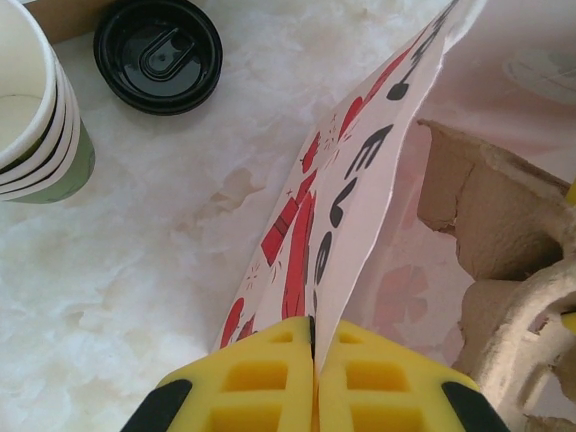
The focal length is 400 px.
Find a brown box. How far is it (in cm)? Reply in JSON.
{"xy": [81, 6], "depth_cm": 27.2}
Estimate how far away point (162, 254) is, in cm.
30.3
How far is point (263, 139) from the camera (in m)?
0.341
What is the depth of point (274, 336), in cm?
8.1
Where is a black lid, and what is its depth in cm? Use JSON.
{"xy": [156, 44], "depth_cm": 30.5}
